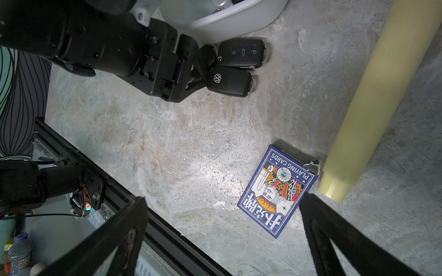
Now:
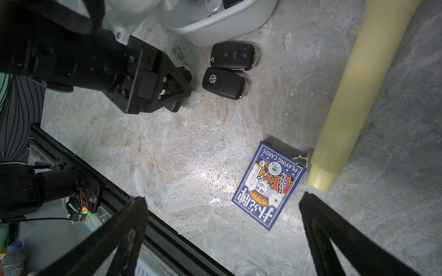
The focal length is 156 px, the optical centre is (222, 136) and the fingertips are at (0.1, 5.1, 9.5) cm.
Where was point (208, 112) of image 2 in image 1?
[214, 111]
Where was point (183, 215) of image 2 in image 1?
[186, 217]
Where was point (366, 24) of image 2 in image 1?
[391, 20]
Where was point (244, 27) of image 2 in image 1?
[254, 23]
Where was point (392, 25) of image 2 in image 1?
[423, 22]
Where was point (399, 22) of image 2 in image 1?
[431, 18]
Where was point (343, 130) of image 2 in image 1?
[361, 136]
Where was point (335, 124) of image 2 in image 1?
[353, 129]
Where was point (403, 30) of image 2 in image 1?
[436, 28]
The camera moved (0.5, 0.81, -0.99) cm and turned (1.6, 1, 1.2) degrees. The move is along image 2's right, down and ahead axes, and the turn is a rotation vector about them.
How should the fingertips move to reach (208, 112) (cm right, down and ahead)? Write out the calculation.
Same point in image 1: (214, 111)
Lens distortion: small
Without the rotation = (214, 111) rotated by (-1.6, -1, -1.2) degrees = (211, 116)
Shift in y = 116 - 112 = 4 px, too small to triangulate
Depth: about 25.5 cm
Right of the camera: about -2.2 cm
Down from the camera: about -3.8 cm
Offset = (right, down, depth) - fingertips = (-2.2, -3.8, 25.5) - (0.1, 5.1, 9.5) = (-2.3, -8.9, 16.0) cm
If I closed now, would that point be between the fingertips? no
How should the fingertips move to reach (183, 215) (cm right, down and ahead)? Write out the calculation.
Same point in image 1: (186, 217)
Lens distortion: small
Without the rotation = (186, 217) rotated by (-1.6, -1, -1.2) degrees = (184, 224)
Shift in y = 224 - 215 = 9 px, too small to triangulate
Depth: about 25.9 cm
Right of the camera: about -6.5 cm
Down from the camera: about 12.3 cm
Offset = (right, down, depth) - fingertips = (-6.5, 12.3, 25.9) - (0.1, 5.1, 9.5) = (-6.6, 7.2, 16.4) cm
If I closed now, would that point be between the fingertips? no
